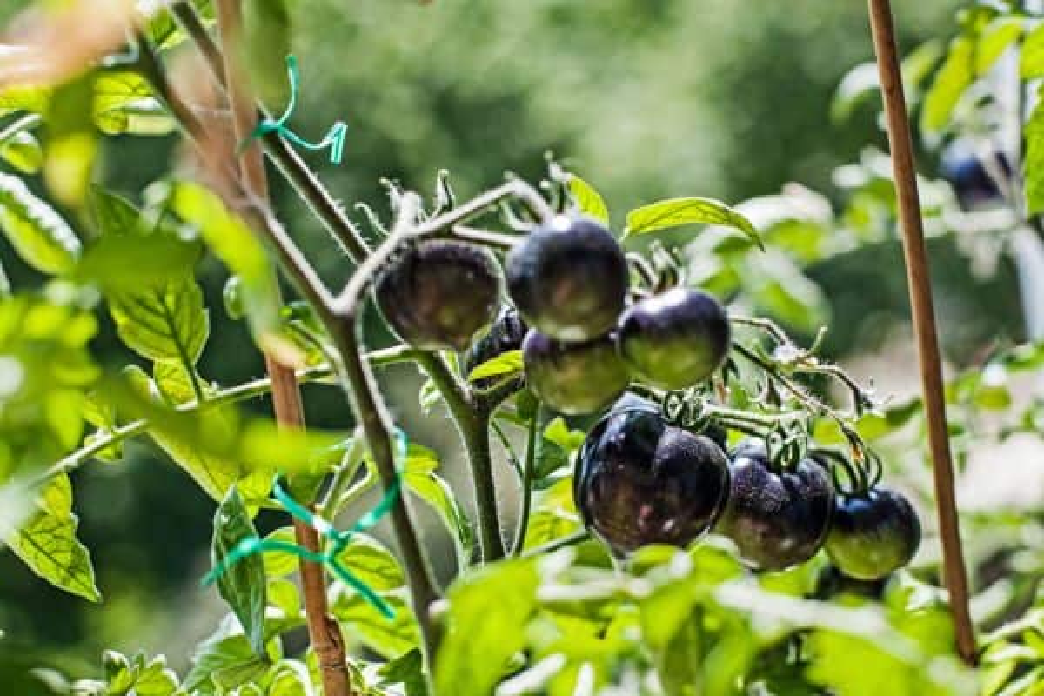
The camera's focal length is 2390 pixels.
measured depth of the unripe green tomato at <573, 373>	74 centimeters
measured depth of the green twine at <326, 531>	75 centimeters
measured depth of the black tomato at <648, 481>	80 centimeters
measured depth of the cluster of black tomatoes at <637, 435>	82 centimeters
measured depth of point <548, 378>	74 centimeters
